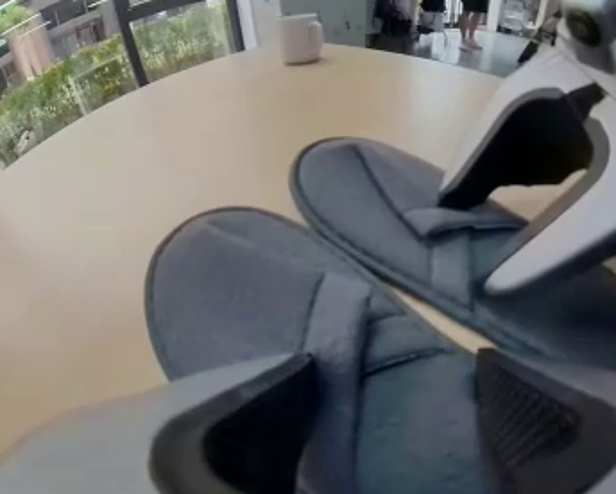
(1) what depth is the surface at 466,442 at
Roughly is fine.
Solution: Around 70 millimeters.
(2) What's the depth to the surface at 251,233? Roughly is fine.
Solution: Close to 130 millimeters.
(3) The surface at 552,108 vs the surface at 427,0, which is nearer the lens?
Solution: That would be the surface at 552,108.
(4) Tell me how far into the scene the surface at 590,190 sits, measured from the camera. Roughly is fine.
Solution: Estimated at 60 millimeters.
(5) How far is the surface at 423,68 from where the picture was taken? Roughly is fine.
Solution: The depth is 369 millimeters.
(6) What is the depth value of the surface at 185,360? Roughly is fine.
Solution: The depth is 110 millimeters.
